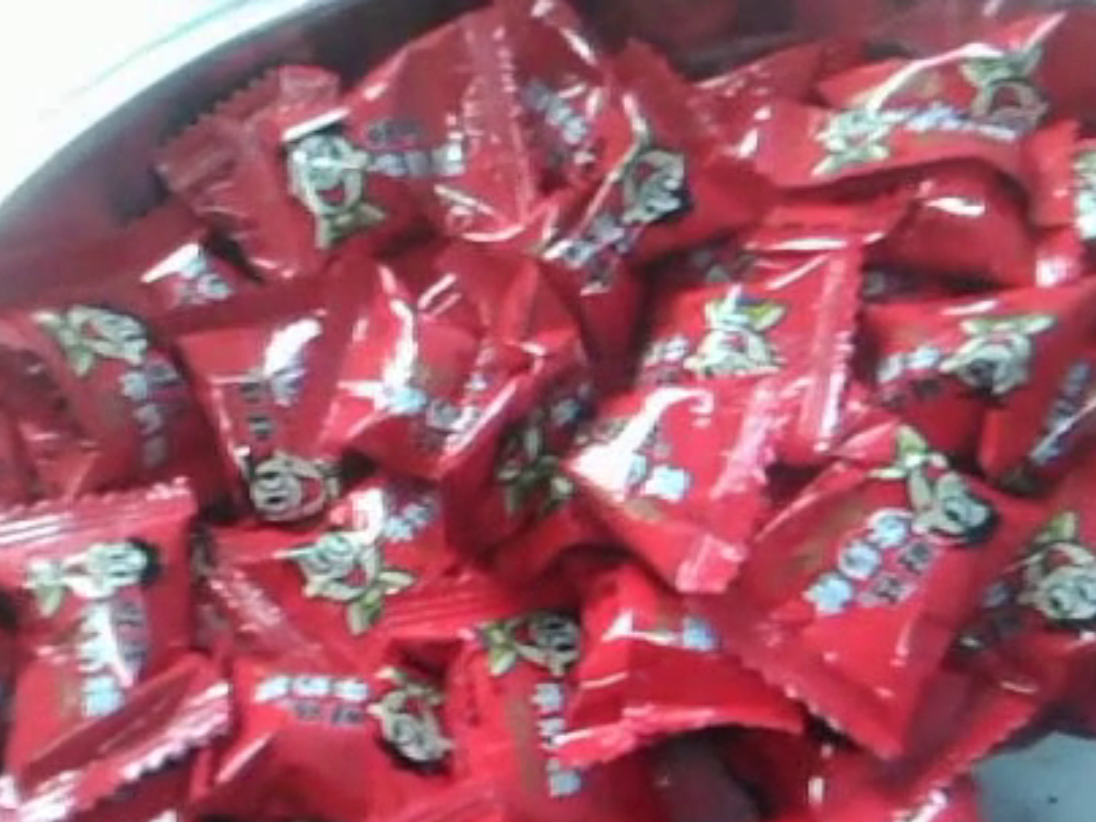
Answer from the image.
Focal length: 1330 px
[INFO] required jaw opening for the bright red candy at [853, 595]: 2.4cm
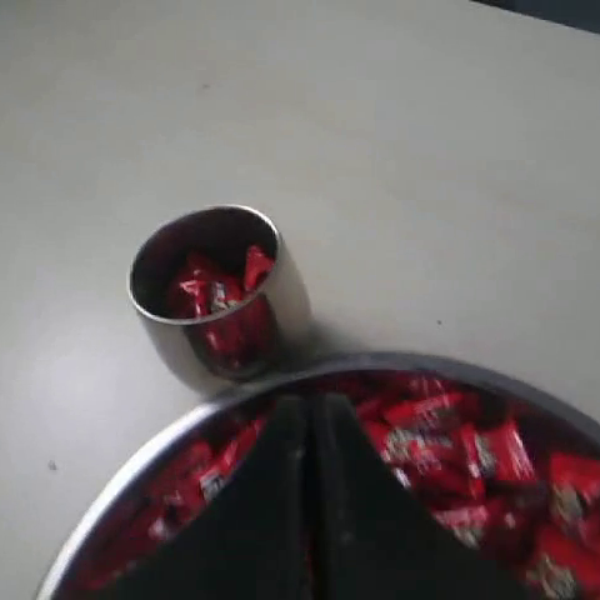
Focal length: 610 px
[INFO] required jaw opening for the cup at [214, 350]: 6.6cm
